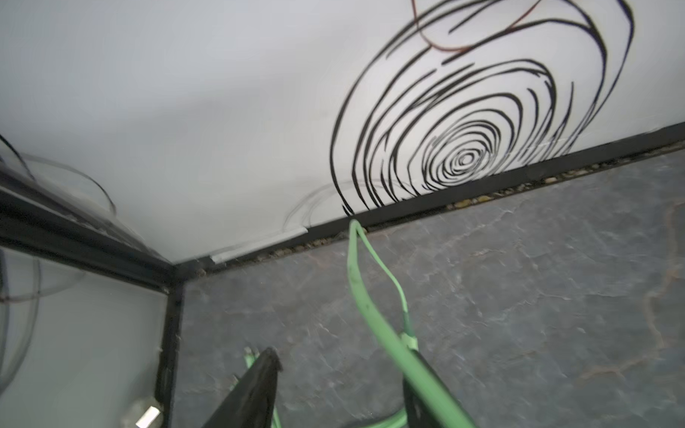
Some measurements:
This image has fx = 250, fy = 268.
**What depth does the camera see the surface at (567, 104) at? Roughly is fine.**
~28 centimeters

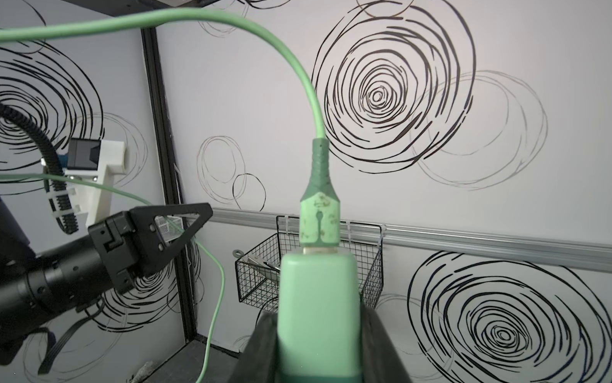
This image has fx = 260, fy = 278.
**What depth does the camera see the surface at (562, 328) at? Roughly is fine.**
~44 centimeters

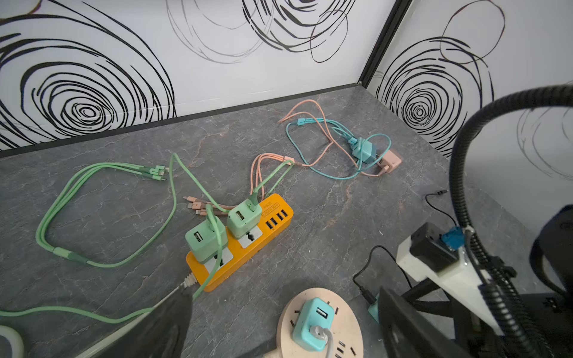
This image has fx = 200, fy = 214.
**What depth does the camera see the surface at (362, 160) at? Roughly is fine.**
~45 centimeters

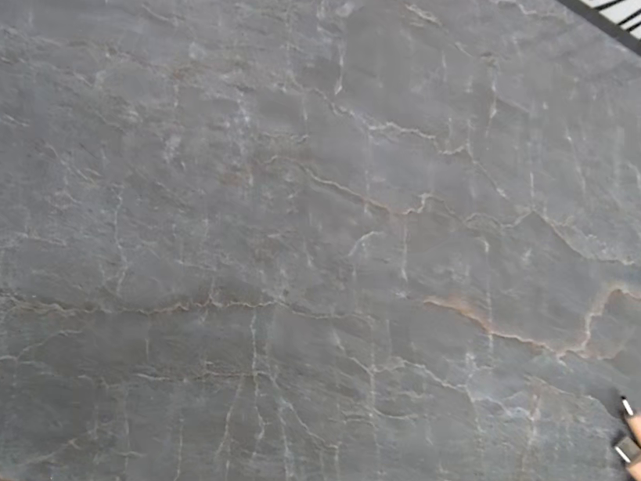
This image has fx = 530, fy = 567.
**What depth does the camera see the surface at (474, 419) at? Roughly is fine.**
~21 centimeters

